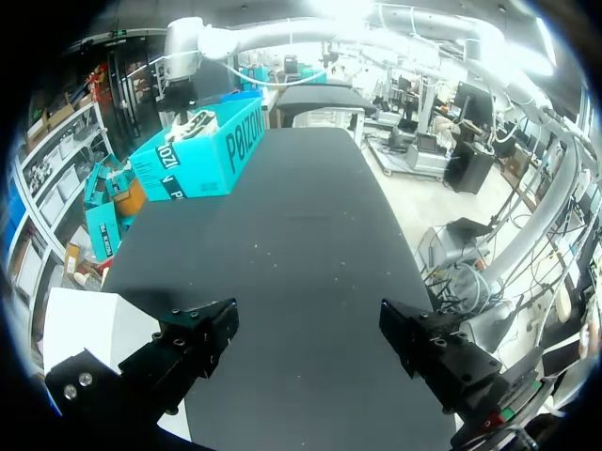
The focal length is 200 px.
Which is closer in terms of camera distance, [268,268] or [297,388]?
[297,388]

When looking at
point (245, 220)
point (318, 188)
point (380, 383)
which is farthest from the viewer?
point (318, 188)

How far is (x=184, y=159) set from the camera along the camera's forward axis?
1.174 ft

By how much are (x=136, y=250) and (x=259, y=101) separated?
58.5 cm

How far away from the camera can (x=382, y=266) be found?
1.060ft

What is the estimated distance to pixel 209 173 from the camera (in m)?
0.391

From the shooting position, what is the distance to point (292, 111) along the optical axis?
1.188 metres

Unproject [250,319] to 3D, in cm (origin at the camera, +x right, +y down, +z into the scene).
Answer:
(-8.0, 13.3, 26.3)

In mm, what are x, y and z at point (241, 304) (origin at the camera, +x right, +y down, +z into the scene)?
(-97, 116, 278)

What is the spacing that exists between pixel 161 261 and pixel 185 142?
9.88 inches

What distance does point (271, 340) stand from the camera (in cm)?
24.3

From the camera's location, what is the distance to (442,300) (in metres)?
0.804

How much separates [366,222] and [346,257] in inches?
3.96

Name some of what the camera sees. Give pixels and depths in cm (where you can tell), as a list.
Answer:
- white sheet (75, 319)
- table (310, 343): 24.1 cm

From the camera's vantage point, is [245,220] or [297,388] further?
[245,220]

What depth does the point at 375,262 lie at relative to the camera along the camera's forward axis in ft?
1.078

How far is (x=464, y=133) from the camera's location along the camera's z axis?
131.1cm

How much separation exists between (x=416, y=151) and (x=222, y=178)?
1773 mm
